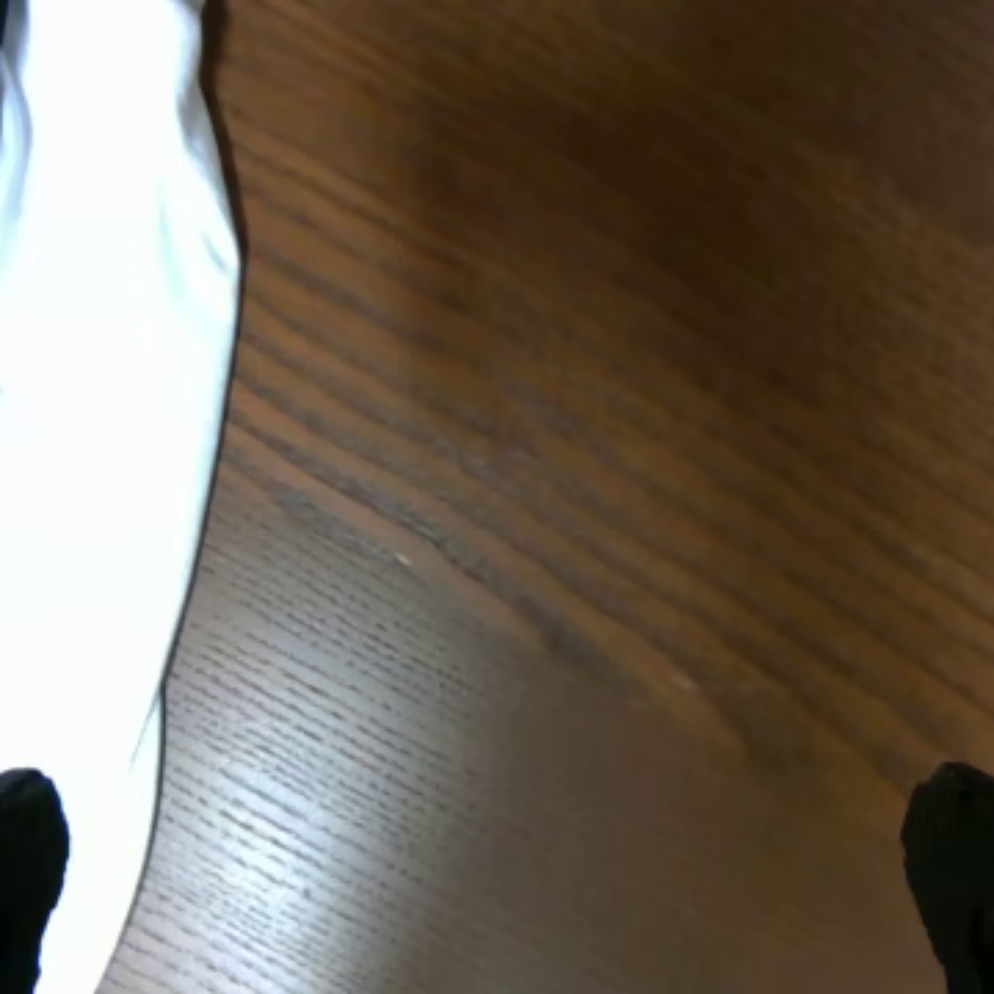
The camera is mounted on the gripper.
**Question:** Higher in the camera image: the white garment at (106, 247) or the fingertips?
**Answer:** The white garment at (106, 247) is higher in the camera image.

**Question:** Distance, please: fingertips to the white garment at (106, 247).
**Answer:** The gap is 172 millimetres.

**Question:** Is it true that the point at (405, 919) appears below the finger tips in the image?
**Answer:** Yes.

